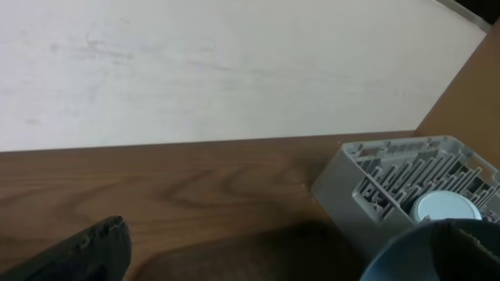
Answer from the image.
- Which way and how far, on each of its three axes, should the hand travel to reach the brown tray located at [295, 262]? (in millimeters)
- right by 19 mm; down by 287 mm; forward by 234 mm
